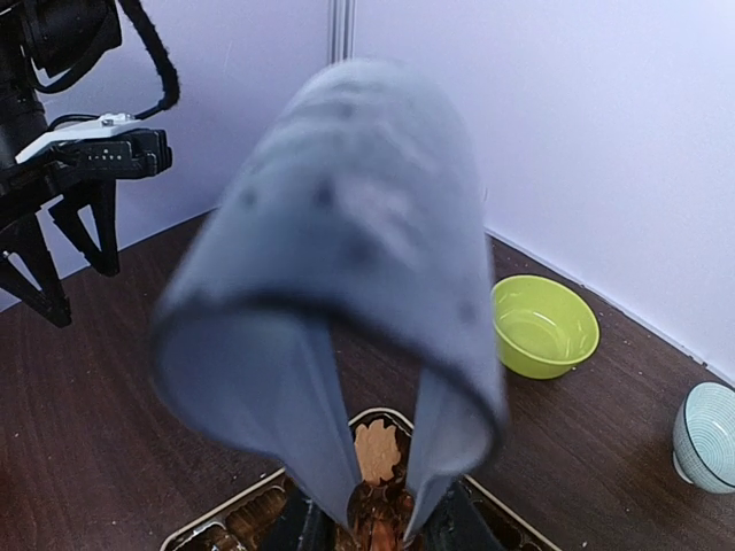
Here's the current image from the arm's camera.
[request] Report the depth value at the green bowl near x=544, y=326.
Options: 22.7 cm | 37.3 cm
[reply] 37.3 cm
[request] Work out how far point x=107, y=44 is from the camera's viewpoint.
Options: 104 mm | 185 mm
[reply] 185 mm
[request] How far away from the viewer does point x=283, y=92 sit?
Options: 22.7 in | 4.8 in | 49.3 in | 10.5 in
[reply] 22.7 in
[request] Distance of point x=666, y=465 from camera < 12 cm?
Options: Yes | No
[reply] No
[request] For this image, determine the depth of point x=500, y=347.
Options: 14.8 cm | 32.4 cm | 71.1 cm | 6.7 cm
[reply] 32.4 cm
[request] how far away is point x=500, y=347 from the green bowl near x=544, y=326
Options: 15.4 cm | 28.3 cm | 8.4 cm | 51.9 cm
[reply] 8.4 cm
